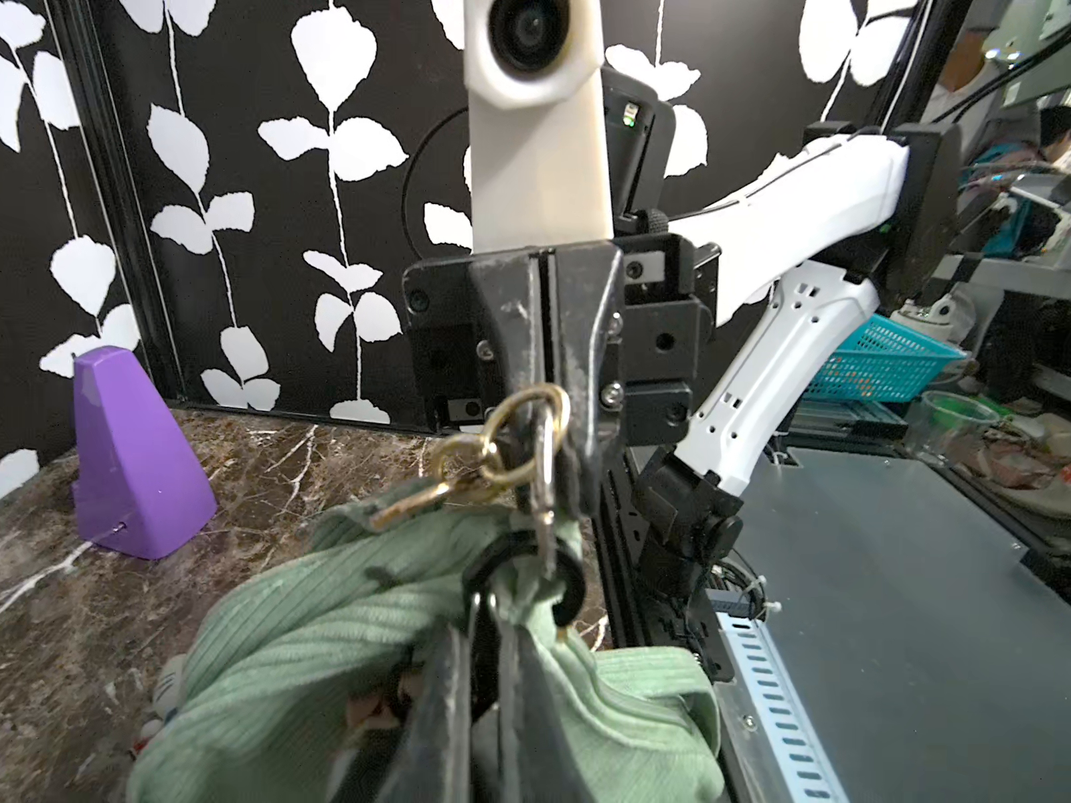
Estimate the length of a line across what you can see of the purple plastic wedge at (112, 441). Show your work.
Real span ~ 20.2 cm
Opposite edges: (75, 359), (165, 555)
Span in pixels = sqrt((165 - 75)**2 + (555 - 359)**2) = 216 px
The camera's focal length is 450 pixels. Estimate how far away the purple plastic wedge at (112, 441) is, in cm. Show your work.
Depth = focal length * real span / span in pixels = 450 * 20.2 / 216 = 42.1 cm
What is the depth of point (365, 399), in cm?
79.2
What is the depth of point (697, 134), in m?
0.582
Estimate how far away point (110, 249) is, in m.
0.665
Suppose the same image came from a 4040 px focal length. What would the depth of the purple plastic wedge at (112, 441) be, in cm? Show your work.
Depth = focal length * real span / span in pixels = 4040 * 20.2 / 216 = 377.8 cm
